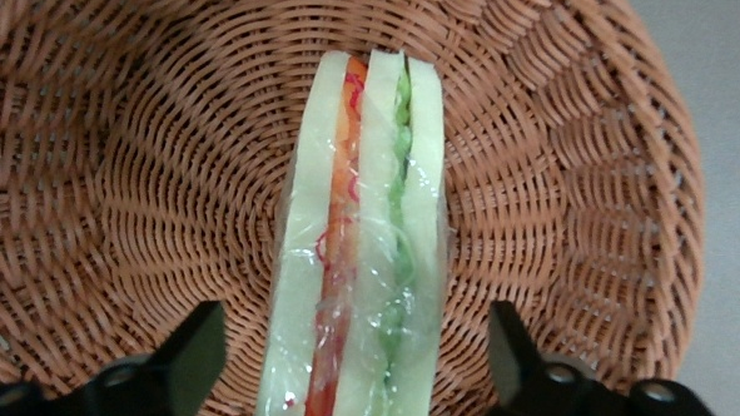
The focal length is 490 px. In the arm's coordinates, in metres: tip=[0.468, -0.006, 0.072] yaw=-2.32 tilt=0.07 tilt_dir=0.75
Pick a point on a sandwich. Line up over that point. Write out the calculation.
Sandwich: pixel (364, 273)
Spot straight below the gripper: (368, 322)
Offset right in the picture ≈ 0.001 m
Offset up in the picture ≈ 0.022 m
Picture right, in the arm's axes = (cos(yaw), sin(yaw)) = (cos(-2.32), sin(-2.32)) = (-0.681, -0.732)
Picture up, in the arm's axes = (-sin(yaw), cos(yaw)) = (0.732, -0.681)
Move = offset right × picture right + offset up × picture up = 0.001 × (-0.681, -0.732) + 0.022 × (0.732, -0.681) = (0.015, -0.016) m
Target = tip + move = (0.468, -0.006) + (0.015, -0.016) = (0.483, -0.022) m
Distance to move = √(0.015² + (-0.016)²) = 0.022 m
Lined up before the move (within 0.02 m)? 0.022 ≥ 0.02, so no
